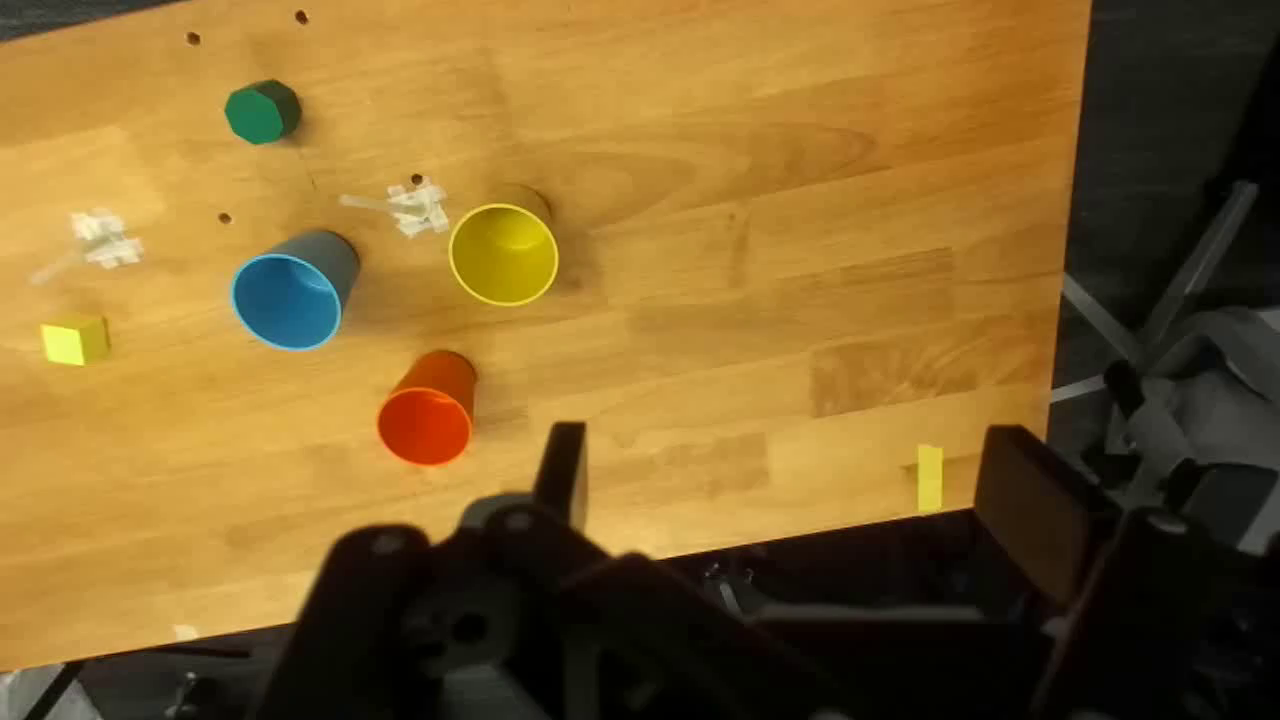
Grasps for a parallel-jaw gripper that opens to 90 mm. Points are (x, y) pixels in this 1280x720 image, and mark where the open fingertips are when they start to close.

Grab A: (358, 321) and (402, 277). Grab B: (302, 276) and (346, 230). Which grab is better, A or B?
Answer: B

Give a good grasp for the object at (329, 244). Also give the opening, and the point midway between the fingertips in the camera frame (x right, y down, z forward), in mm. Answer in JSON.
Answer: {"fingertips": [[313, 281], [356, 243]], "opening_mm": 49, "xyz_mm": [-232, -77, 553]}

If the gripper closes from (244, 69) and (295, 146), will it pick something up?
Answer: Yes

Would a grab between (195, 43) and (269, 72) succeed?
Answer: No

